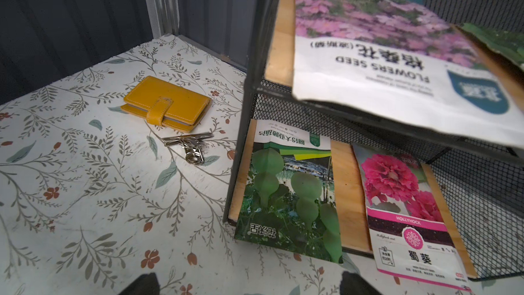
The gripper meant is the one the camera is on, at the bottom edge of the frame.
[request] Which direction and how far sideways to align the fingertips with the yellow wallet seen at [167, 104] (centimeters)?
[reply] left: 11.2
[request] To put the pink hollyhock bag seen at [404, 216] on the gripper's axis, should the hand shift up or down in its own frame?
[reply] down
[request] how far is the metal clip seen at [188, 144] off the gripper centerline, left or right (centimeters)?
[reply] left: 7.8
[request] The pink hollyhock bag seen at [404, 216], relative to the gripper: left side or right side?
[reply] right
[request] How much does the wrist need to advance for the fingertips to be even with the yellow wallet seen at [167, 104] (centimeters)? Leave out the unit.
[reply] 22.5
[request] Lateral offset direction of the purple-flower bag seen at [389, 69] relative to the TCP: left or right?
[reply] right
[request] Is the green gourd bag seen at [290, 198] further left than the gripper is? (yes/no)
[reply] No.
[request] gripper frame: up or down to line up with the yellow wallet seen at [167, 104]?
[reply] up
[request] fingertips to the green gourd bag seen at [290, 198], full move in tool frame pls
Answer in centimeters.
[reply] right: 5.4 / down: 4.4 / forward: 13.5
